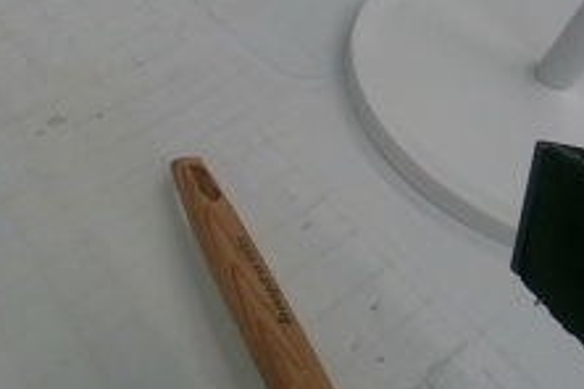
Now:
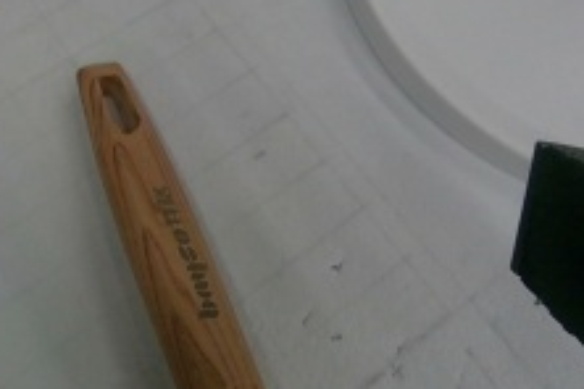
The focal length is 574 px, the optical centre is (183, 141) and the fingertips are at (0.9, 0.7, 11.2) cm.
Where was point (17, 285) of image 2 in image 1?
[126, 317]
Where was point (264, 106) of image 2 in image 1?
[307, 192]
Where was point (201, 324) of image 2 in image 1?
[279, 327]
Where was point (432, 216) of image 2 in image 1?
[443, 271]
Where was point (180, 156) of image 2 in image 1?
[248, 225]
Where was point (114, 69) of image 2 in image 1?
[197, 161]
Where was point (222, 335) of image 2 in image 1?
[296, 336]
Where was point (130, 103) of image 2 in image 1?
[212, 183]
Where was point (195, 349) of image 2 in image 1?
[277, 344]
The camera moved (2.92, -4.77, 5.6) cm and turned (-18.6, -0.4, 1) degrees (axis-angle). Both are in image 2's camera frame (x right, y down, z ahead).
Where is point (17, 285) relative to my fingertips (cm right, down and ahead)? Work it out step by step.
Same point in image 1: (126, 317)
Lens distortion: small
Without the rotation = (126, 317) rotated by (18.6, 0.4, -1) degrees = (134, 126)
Disparity in y = 126 - 285 = -159 px
Pixels from centre = 126 - 141 = -15 px
Depth = (focal length * move down - pixels from centre * move ahead) / disparity = (574 * (-4.77) - (-15) * 5.6) / (-159) = (-2737.98 - (-84)) / (-159) = -2653.98 / (-159) = 16.7 cm
Right of the camera = (x - centre x) * depth / focal length = (17 - 183) * 16.7 / 574 = -4.8 cm
Down from the camera = (y - centre y) * depth / focal length = (285 - 141) * 16.7 / 574 = 4.2 cm
From the fingertips = (right, down, depth) - fingertips = (-4.8, 4.2, 16.7) - (0.9, 0.7, 11.2) = (-5.7, 3.5, 5.5) cm
Between the fingers? no
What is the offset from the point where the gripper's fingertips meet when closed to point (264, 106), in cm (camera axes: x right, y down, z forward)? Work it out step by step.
Same point in image 1: (307, 192)
Lens distortion: small
Without the rotation = (307, 192) rotated by (18.6, 0.4, -1) degrees = (314, 1)
Disparity in y = 1 - 106 = -105 px
Pixels from centre = 1 - 141 = -140 px
Depth = (focal length * move down - pixels from centre * move ahead) / disparity = (574 * (-4.77) - (-140) * 5.6) / (-105) = (-2737.98 - (-784)) / (-105) = -1953.98 / (-105) = 18.6 cm
Right of the camera = (x - centre x) * depth / focal length = (264 - 183) * 18.6 / 574 = 2.6 cm
Down from the camera = (y - centre y) * depth / focal length = (106 - 141) * 18.6 / 574 = -1.1 cm
From the fingertips = (right, down, depth) - fingertips = (2.6, -1.1, 18.6) - (0.9, 0.7, 11.2) = (1.7, -1.8, 7.4) cm
Between the fingers? no
